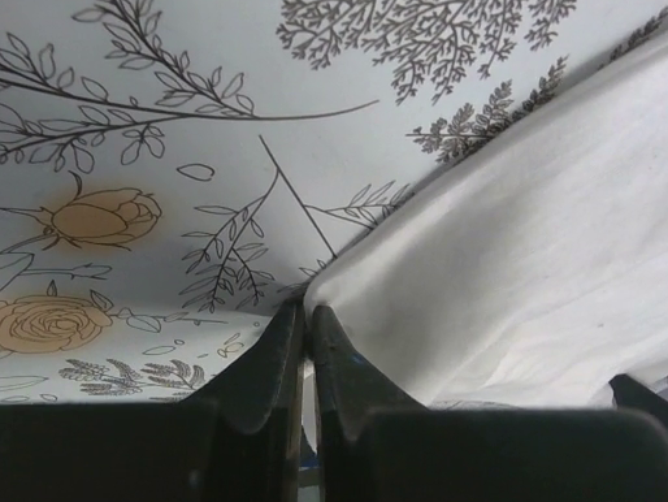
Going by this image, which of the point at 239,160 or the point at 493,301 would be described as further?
the point at 493,301

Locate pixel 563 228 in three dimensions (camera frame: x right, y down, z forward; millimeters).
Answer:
(62, -6, 140)

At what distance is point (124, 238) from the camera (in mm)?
101

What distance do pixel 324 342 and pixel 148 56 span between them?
65 millimetres

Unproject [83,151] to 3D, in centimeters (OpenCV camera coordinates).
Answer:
(-4.1, -1.6, 8.1)

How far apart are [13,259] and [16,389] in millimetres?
60

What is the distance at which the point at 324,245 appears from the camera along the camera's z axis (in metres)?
0.126

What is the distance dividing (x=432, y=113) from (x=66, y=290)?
86 millimetres

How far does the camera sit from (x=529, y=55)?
97 mm

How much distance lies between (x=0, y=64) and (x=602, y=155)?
12.2 cm

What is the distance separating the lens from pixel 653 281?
0.772ft

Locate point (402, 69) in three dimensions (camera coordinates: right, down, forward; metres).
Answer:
(0.012, -0.032, 0.090)

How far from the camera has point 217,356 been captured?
15.9 centimetres

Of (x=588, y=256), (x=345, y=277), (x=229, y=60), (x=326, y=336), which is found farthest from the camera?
(x=588, y=256)

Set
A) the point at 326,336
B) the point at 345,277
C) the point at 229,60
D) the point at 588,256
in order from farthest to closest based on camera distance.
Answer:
the point at 588,256 > the point at 345,277 > the point at 326,336 > the point at 229,60

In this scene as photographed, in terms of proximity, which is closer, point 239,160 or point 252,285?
point 239,160

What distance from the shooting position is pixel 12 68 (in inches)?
2.59

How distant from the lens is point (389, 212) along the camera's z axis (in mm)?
124

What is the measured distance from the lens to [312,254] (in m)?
0.128

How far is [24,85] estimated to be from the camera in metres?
0.068

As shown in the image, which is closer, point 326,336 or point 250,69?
point 250,69

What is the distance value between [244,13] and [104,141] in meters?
0.030

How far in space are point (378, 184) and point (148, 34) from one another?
0.059 m
